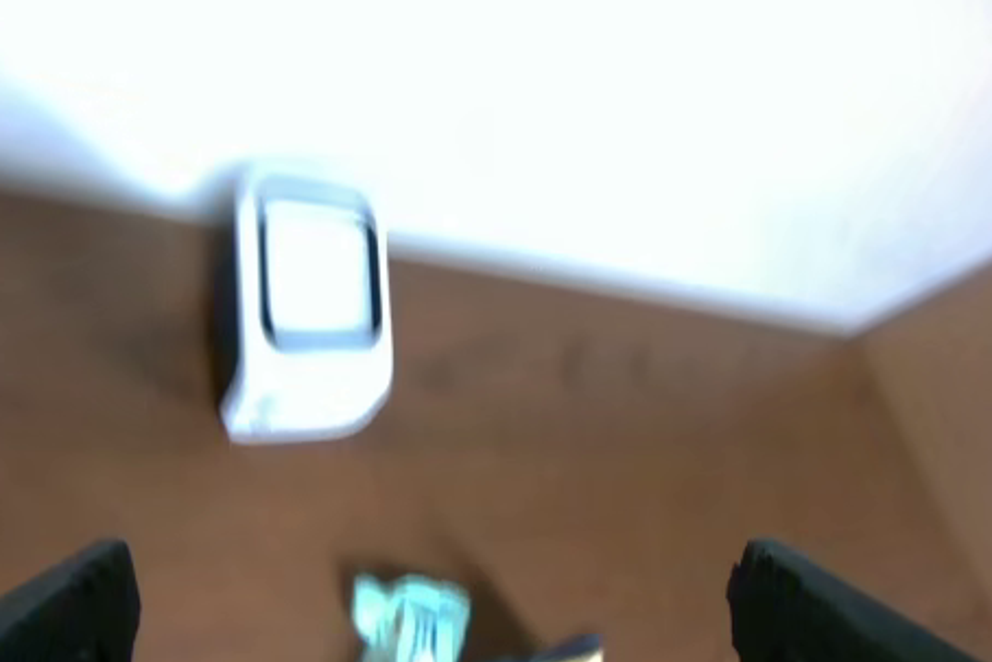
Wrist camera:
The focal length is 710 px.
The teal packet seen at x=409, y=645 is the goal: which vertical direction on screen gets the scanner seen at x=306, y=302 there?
down

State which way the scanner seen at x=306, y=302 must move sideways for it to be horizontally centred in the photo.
right

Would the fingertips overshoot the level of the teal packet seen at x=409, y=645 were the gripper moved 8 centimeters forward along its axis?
no

